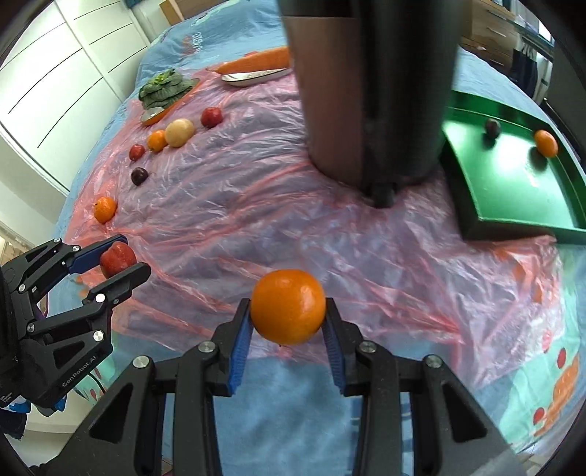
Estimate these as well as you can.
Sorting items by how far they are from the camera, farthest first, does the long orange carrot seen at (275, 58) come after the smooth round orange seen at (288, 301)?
no
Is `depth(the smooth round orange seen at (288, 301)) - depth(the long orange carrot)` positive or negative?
negative
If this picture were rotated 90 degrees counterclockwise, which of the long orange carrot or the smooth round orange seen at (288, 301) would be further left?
the long orange carrot
